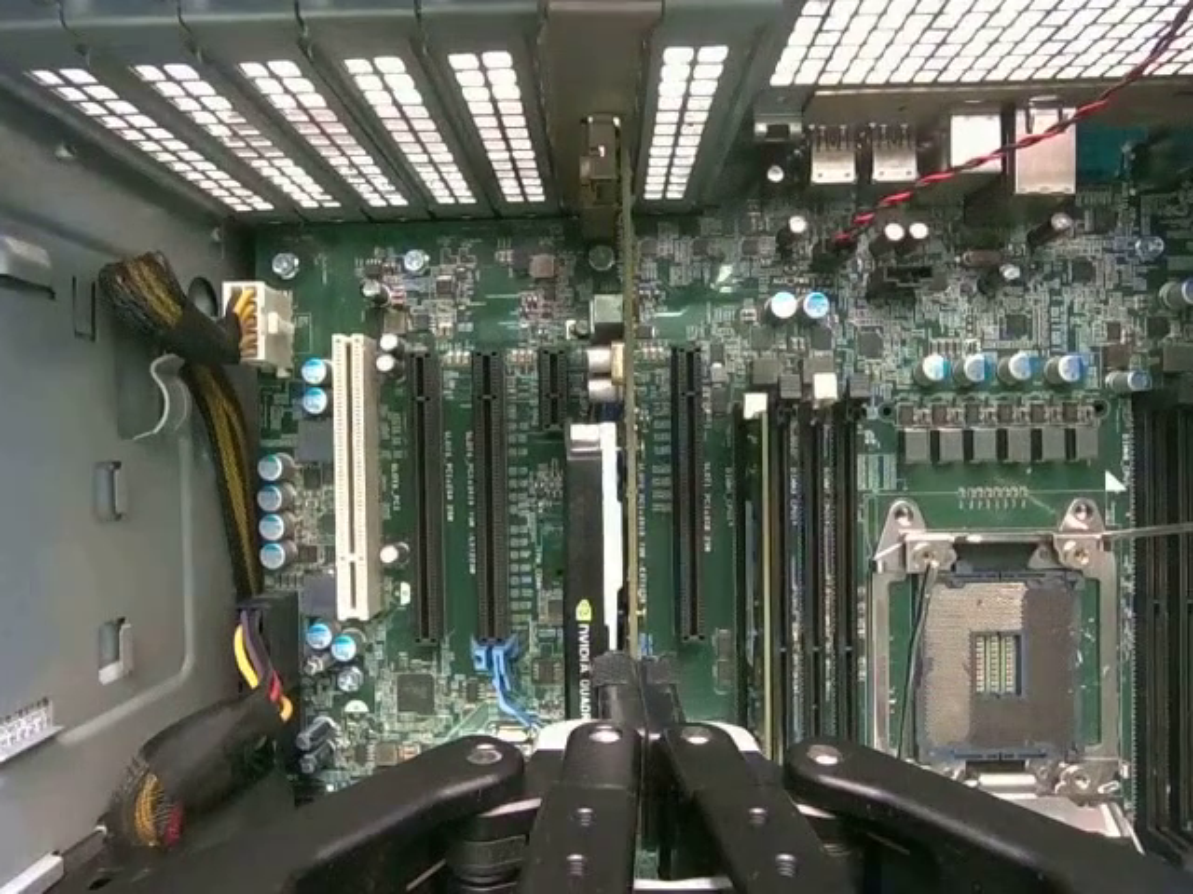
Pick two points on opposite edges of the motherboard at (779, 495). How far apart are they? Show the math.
True span: about 27.9 cm
Edges: (261, 495), (1162, 495)
Span in pixels = 1162 - 261 = 901 px
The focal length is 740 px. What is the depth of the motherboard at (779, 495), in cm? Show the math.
Distance from the camera = focal length * true span / span in pixels = 740 * 27.9 / 901 = 22.9 cm
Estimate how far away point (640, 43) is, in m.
0.134
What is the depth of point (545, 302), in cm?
23.0
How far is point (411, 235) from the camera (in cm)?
23.1
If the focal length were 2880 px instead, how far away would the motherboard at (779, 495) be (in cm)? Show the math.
Distance from the camera = focal length * true span / span in pixels = 2880 * 27.9 / 901 = 89.2 cm
